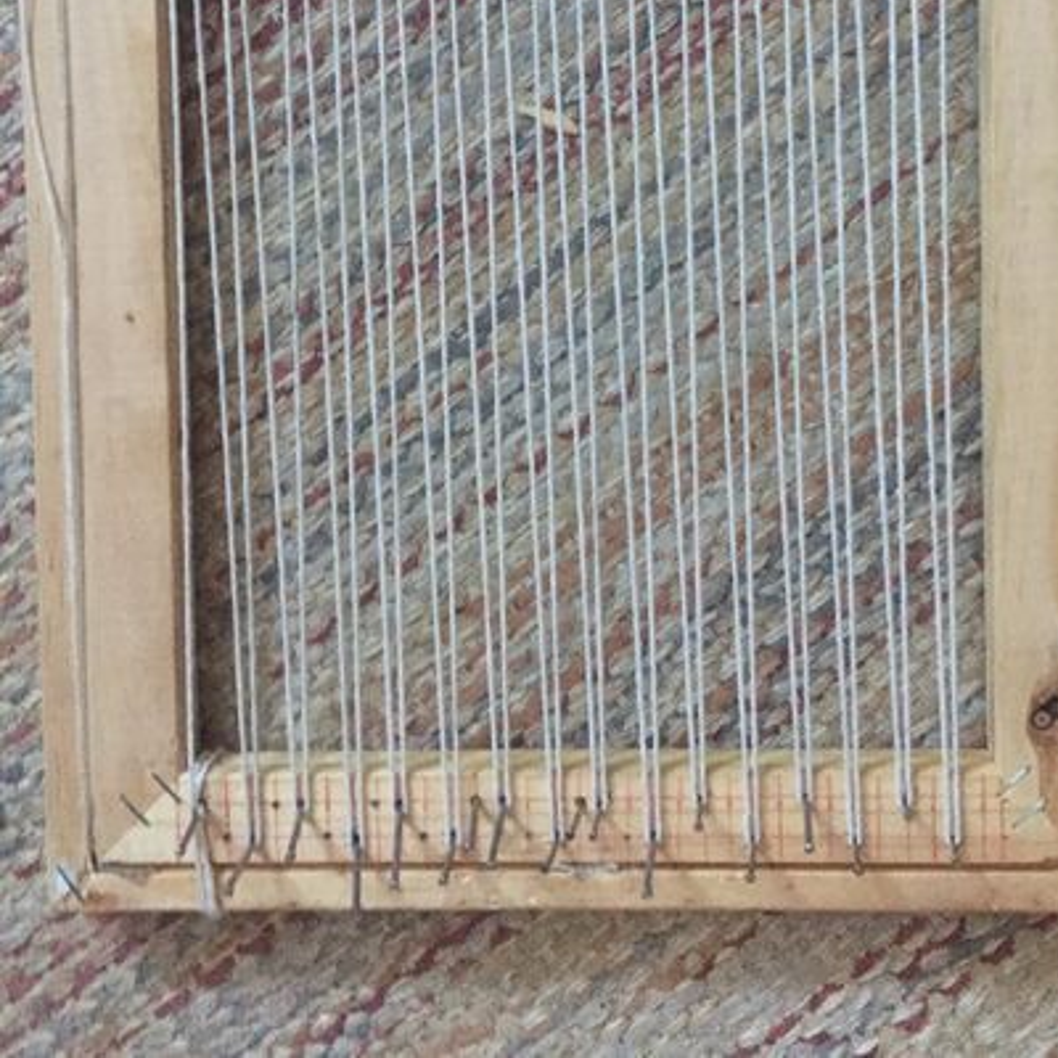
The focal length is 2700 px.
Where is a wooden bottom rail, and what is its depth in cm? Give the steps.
Pixel: (588, 831)
Opposite edges: (136, 815), (1056, 831)
Size in the image = sqrt((1056 - 136)^2 + (831 - 815)^2) = 920 px
Actual size: about 26.5 cm
Distance = focal length * actual size / size in the image = 2700 * 26.5 / 920 = 77.8 cm
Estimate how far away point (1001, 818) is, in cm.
77.3
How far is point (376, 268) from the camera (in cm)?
79.2
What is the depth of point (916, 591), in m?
0.790
